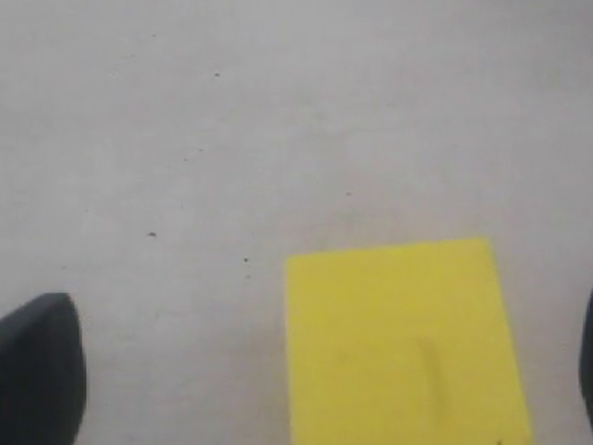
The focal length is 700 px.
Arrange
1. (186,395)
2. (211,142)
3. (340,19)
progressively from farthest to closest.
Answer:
(340,19)
(211,142)
(186,395)

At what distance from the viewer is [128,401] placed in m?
0.256

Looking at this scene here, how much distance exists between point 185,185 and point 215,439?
0.102 meters

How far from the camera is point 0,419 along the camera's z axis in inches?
3.55

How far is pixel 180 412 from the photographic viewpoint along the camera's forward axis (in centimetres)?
25.2

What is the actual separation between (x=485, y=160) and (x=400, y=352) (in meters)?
0.120

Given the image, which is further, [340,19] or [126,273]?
[340,19]

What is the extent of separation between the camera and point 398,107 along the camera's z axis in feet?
0.984

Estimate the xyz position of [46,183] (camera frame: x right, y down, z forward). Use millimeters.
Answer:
(-105, -17, 301)

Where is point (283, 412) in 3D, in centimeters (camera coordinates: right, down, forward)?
(-0.4, 6.5, 24.8)

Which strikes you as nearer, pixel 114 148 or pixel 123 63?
pixel 114 148

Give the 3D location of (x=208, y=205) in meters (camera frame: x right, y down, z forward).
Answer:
(-0.036, -0.007, 0.288)

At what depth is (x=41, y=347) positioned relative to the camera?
0.100 m

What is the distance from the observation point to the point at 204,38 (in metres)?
0.329

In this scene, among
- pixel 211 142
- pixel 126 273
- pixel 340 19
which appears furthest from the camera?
pixel 340 19

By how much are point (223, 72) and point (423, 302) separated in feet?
0.544

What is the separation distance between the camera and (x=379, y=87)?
30.6 centimetres

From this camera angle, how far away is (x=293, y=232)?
27.9cm

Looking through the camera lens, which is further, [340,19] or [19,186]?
[340,19]

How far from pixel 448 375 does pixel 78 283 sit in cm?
15.4

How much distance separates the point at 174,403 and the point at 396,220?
10.6 centimetres

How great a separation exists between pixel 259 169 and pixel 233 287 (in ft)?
0.173

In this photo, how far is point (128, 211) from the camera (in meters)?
0.291
